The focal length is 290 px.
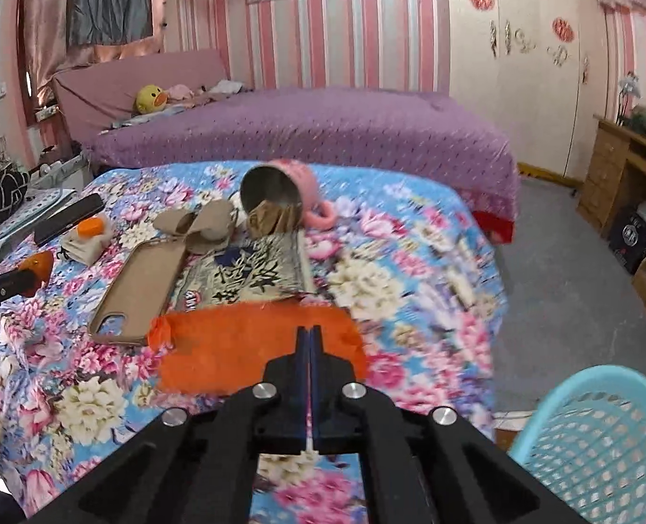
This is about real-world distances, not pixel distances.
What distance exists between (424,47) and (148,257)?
2921 mm

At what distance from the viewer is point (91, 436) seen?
0.408 feet

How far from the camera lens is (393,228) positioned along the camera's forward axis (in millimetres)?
306

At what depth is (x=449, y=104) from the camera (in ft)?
4.57

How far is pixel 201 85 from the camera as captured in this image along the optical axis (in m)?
2.21

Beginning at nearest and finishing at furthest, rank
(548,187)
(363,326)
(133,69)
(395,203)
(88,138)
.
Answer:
1. (363,326)
2. (395,203)
3. (88,138)
4. (133,69)
5. (548,187)

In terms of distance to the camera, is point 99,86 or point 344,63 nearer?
point 99,86

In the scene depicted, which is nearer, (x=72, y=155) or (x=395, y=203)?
(x=395, y=203)

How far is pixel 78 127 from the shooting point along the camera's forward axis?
3.733ft

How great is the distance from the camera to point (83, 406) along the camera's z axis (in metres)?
0.14

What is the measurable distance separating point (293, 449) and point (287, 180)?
0.27 m

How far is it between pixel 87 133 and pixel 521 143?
316.1cm

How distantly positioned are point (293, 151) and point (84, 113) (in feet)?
4.80

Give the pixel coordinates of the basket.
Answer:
(598, 457)

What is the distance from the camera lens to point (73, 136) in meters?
1.12

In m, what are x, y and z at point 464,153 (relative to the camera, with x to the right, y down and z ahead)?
(0.471, -0.355, 0.831)

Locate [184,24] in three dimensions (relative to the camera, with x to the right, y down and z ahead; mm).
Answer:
(-1297, -2307, 1857)

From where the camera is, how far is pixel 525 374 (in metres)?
0.66

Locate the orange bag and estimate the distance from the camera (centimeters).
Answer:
(259, 349), 16.8 centimeters
